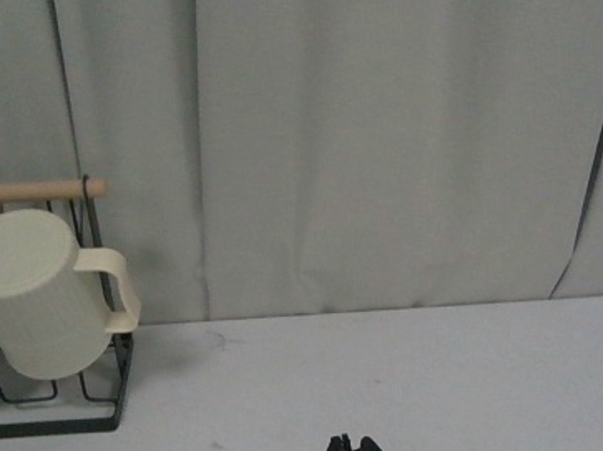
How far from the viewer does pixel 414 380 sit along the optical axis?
0.540 m

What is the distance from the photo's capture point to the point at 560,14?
1.664ft

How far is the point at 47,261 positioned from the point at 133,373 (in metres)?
0.179

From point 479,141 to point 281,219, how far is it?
171 mm

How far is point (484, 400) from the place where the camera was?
0.519m

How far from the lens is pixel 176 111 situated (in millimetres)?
504

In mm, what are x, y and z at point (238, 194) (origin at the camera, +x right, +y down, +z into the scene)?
(-51, -24, 539)

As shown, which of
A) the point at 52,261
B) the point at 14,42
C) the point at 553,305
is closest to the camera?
the point at 52,261

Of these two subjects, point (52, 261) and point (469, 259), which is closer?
point (52, 261)

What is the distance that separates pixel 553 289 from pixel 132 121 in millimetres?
419

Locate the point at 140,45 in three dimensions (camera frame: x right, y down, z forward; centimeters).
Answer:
(-11.4, -12.6, 47.7)

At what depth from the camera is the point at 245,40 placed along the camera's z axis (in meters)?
0.478

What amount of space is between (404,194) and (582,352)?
0.690 ft

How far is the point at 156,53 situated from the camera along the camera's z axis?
18.99 inches

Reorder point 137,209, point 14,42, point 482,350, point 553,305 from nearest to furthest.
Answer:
point 14,42 → point 137,209 → point 482,350 → point 553,305

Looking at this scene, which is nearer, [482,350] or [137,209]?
[137,209]

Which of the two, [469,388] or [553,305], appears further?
[553,305]

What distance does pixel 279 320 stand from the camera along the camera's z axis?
623 mm

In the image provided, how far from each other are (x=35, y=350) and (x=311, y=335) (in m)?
0.255

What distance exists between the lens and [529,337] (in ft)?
1.969

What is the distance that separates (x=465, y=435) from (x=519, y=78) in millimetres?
274

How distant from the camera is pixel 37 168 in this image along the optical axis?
0.507 m

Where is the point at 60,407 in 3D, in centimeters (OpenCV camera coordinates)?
(-18.9, 14.2, 49.7)
